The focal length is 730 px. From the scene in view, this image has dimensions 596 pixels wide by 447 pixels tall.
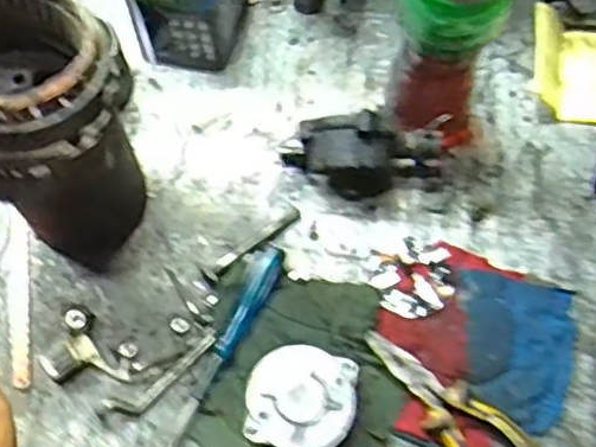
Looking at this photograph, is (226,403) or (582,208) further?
(582,208)

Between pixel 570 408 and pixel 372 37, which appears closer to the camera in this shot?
pixel 570 408

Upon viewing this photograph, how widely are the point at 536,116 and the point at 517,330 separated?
22.4 cm

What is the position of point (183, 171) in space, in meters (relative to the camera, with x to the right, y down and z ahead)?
(-0.110, -0.050, 0.693)

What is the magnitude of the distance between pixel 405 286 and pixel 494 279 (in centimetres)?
7.6

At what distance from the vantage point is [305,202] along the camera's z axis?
67.5cm

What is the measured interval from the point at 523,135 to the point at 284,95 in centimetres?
23.7

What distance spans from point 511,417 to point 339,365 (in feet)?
0.489

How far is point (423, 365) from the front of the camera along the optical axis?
59.2cm

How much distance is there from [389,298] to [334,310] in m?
0.051

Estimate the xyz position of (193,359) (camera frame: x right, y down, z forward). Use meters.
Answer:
(-0.087, 0.114, 0.604)

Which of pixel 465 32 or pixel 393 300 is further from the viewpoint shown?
pixel 393 300

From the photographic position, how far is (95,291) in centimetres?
64.1

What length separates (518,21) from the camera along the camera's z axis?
2.555ft

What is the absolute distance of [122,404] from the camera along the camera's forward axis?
58.5 centimetres

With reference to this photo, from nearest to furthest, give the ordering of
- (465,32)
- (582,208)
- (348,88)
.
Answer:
1. (465,32)
2. (582,208)
3. (348,88)

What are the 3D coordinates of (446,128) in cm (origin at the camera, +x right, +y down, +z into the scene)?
(14.1, -9.0, 69.4)

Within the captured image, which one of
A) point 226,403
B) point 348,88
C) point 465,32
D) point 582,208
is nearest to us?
point 465,32

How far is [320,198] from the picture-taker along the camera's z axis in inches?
26.65

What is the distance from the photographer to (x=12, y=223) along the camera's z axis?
67.0cm

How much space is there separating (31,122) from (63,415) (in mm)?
272

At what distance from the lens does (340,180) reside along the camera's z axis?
68.1 cm

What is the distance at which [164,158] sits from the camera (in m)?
0.697
